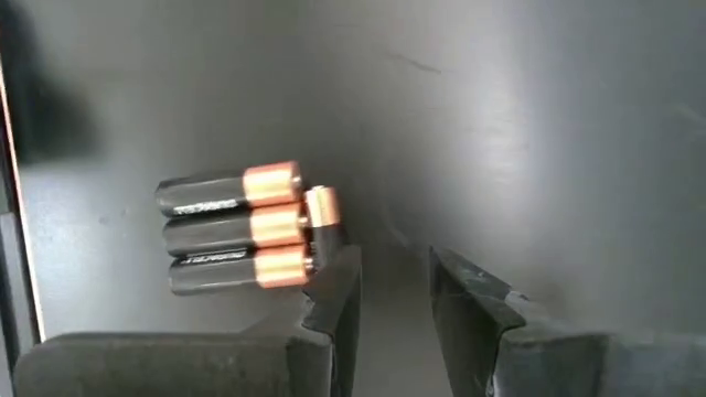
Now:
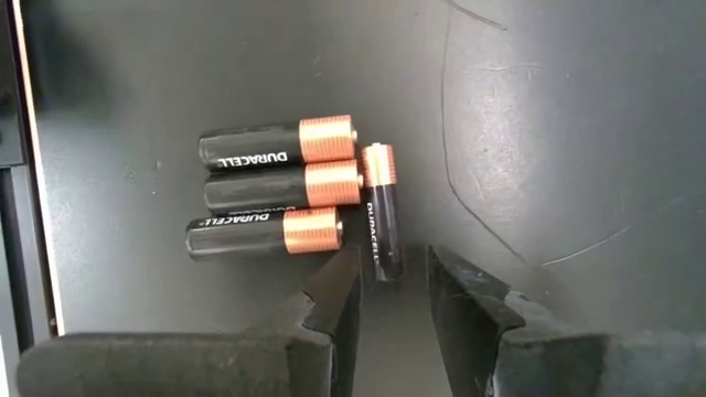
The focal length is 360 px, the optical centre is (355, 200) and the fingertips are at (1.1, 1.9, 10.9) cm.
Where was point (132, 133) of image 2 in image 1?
[104, 183]
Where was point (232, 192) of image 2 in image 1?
[188, 236]
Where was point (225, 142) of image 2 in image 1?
[179, 192]
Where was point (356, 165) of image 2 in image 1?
[299, 208]
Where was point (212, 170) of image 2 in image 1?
[169, 217]
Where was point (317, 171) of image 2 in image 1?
[262, 215]
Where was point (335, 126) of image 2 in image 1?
[276, 173]
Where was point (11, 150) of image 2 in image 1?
out of view
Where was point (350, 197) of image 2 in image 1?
[296, 238]
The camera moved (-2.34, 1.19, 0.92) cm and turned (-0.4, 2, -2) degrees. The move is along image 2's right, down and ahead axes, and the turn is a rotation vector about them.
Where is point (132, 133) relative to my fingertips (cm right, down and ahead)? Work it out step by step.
Same point in image 1: (104, 183)
Lens distortion: small
Corrected for the turn = (104, 183) rotated by (0.4, -2, 2) degrees = (86, 171)
Shift in x = 86 − 132 = -46 px
Pixels from centre = 86 − 355 = -269 px
Depth = (focal length × move right − pixels from centre × move ahead) / shift = (360 × (-2.34) − (-269) × 0.92) / (-46) = (-842.4 − (-247.48)) / (-46) = -594.92 / (-46) = 12.9 cm
Right of the camera = (x − centre x) × depth / focal length = (132 − 355) × 12.9 / 360 = -8.0 cm
Down from the camera = (y − centre y) × depth / focal length = (133 − 200) × 12.9 / 360 = -2.4 cm
Offset = (right, down, depth) − fingertips = (-8.0, -2.4, 12.9) − (1.1, 1.9, 10.9) = (-9.1, -4.3, 2.0) cm
Between the fingers? no
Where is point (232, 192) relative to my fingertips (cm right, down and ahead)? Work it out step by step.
Same point in image 1: (188, 236)
Lens distortion: small
Corrected for the turn = (188, 236) rotated by (0.4, -2, 2) degrees = (171, 228)
Shift in x = 171 − 232 = -61 px
Pixels from centre = 171 − 355 = -184 px
Depth = (focal length × move right − pixels from centre × move ahead) / shift = (360 × (-2.34) − (-184) × 0.92) / (-61) = (-842.4 − (-169.28)) / (-61) = -673.12 / (-61) = 11.0 cm
Right of the camera = (x − centre x) × depth / focal length = (232 − 355) × 11.0 / 360 = -3.8 cm
Down from the camera = (y − centre y) × depth / focal length = (192 − 200) × 11.0 / 360 = -0.2 cm
Offset = (right, down, depth) − fingertips = (-3.8, -0.2, 11.0) − (1.1, 1.9, 10.9) = (-4.9, -2.1, 0.1) cm
Between the fingers? no
